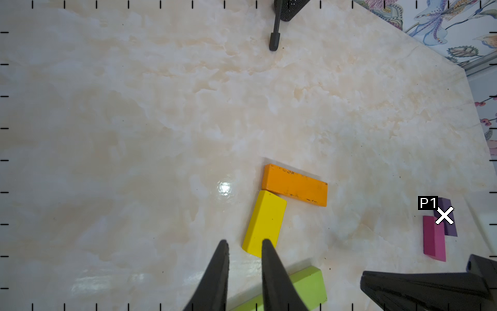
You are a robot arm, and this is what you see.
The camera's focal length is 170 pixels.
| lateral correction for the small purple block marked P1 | right |
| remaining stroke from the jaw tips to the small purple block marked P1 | 16.3cm |
